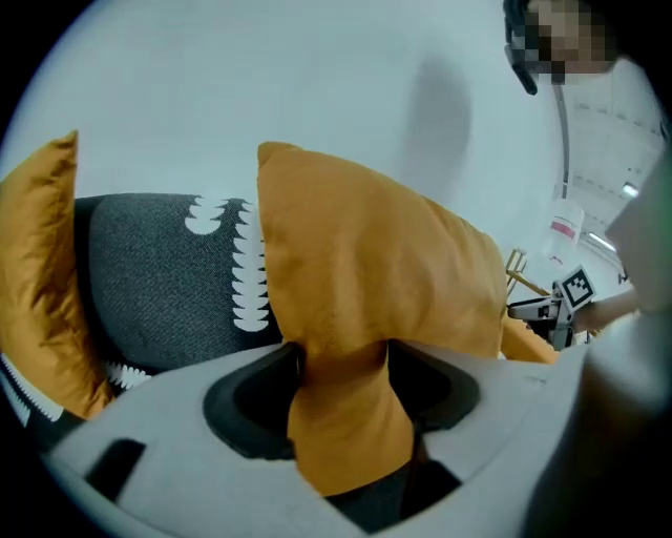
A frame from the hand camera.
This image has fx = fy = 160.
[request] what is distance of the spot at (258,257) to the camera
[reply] 17.9 cm
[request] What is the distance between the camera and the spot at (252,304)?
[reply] 18.5 cm
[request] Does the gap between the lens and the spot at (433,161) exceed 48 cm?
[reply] no
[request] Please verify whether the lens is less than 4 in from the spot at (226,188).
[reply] no
